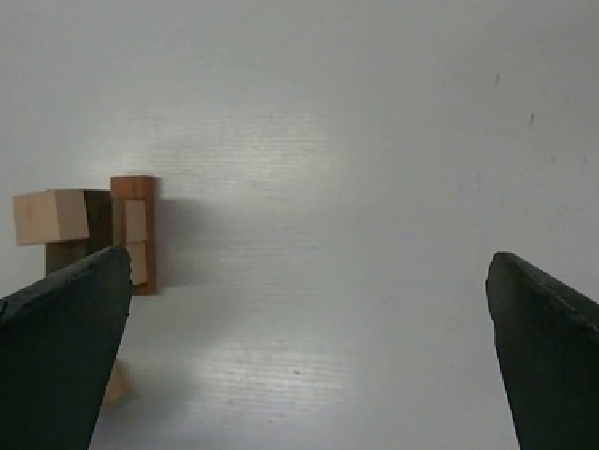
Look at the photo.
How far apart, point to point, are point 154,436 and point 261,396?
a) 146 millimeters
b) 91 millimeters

b

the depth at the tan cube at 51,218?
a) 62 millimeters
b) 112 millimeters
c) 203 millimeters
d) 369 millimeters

d

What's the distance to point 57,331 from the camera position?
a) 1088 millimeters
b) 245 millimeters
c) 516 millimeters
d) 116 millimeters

d

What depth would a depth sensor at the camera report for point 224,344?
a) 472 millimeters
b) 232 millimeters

a

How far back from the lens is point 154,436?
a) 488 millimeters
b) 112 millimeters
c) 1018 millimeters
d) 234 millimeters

a

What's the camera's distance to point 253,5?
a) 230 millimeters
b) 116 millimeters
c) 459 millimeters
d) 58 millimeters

c

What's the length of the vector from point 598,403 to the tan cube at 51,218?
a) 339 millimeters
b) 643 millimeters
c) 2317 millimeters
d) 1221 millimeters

a

